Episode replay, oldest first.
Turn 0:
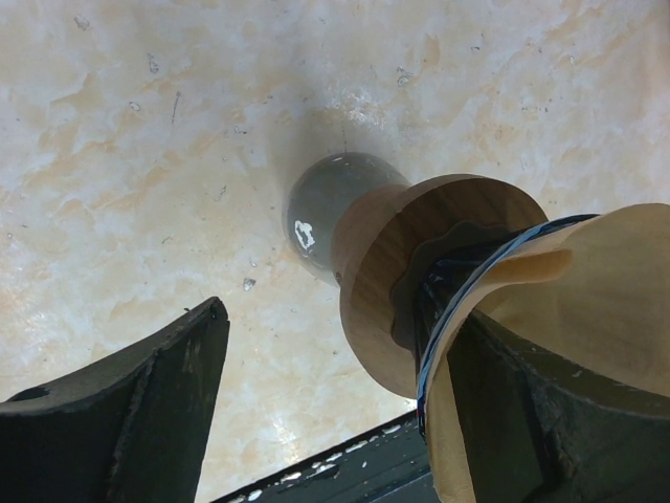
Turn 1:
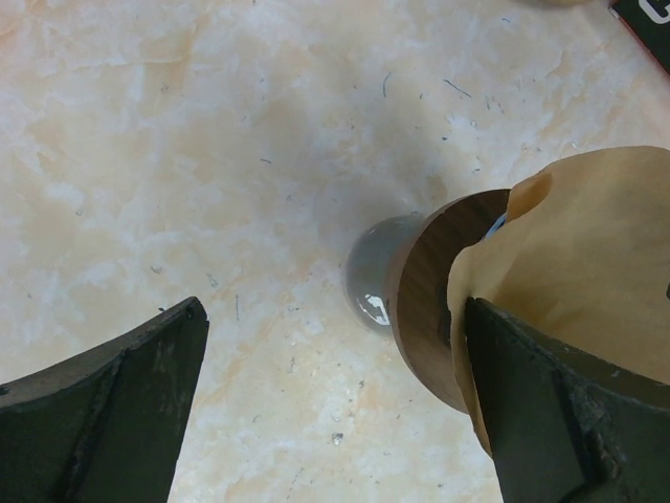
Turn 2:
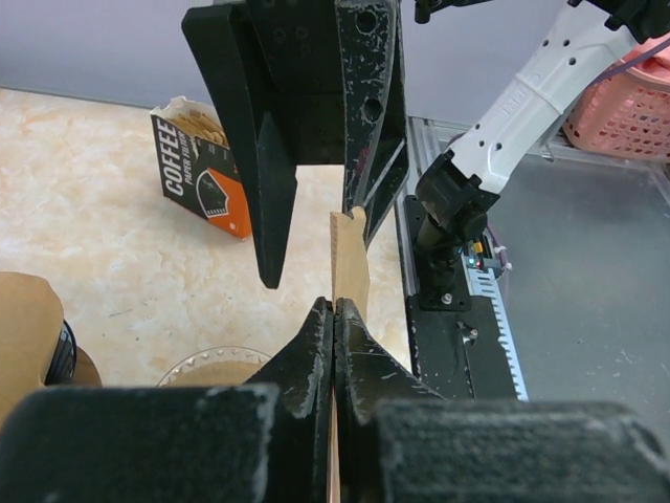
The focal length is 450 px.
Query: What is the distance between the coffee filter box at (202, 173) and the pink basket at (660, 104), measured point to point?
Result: Estimated: 77.6 cm.
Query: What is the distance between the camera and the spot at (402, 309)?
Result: Estimated at 57.0 cm.
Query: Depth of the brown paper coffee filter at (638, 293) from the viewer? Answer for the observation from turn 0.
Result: Estimated at 14.1 cm.
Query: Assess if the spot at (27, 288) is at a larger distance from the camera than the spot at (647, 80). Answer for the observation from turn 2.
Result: no
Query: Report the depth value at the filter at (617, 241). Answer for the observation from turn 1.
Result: Looks like 13.5 cm.
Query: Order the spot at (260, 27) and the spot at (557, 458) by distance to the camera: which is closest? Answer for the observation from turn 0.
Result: The spot at (557, 458), by the look of it.
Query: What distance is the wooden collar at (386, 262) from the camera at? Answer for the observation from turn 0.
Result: It's 16.5 cm away.
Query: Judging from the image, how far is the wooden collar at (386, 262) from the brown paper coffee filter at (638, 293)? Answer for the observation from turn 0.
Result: Close to 8.1 cm.
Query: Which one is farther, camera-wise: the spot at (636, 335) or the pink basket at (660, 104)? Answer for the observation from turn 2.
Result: The pink basket at (660, 104) sits farther back.
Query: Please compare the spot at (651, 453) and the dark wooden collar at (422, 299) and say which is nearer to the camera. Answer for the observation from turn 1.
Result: The spot at (651, 453) is closest.
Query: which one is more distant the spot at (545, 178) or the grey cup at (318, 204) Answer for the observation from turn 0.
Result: The spot at (545, 178) is further.
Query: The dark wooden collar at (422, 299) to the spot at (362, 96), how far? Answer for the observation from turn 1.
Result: Best guess: 19.3 cm.
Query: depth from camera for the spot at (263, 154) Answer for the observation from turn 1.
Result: The depth is 31.7 cm.
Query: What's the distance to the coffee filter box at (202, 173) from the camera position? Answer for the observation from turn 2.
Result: Estimated at 54.4 cm.
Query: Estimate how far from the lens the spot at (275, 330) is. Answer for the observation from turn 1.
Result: That's 32.2 cm.
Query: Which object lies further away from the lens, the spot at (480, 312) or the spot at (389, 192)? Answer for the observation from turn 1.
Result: The spot at (389, 192) is the farther one.
